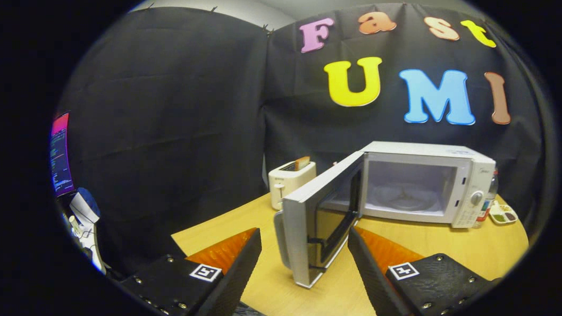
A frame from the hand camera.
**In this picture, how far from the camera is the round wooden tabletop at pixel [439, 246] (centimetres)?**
22.4

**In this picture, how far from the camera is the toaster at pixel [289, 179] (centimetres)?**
54.9

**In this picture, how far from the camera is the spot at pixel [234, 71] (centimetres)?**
90.5

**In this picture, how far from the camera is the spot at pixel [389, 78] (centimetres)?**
62.2

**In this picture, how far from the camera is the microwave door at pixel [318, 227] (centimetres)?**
22.0

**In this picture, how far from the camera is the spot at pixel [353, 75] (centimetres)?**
74.4

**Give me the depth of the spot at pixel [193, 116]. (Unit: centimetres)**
77.5

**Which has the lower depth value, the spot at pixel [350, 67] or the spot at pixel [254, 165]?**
spot at pixel [350, 67]

